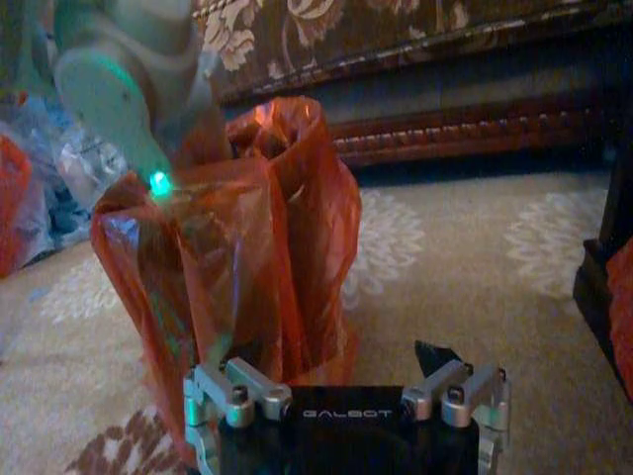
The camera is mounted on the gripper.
Depth check: which is nearer the camera, the point at 78,178 or the point at 410,310? Answer: point at 410,310
What is the distance between the camera and the point at 31,227, in inches? Digits only. Answer: 37.3
Work out how far the point at 562,417 is from the camera's viewpoint. In inches, please. Digits only. Answer: 14.4
